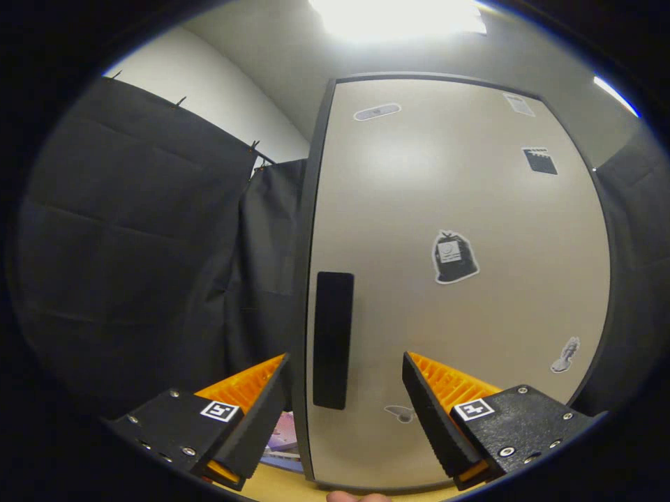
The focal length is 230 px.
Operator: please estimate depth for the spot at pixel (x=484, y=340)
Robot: 16.0 centimeters
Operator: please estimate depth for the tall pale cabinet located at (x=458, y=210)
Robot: 19.1 centimeters
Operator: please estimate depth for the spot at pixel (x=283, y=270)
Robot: 80.2 centimeters
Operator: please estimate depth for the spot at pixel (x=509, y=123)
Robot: 17.8 centimeters
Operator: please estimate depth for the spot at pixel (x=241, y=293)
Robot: 82.0 centimeters
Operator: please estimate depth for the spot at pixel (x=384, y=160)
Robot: 22.9 centimeters
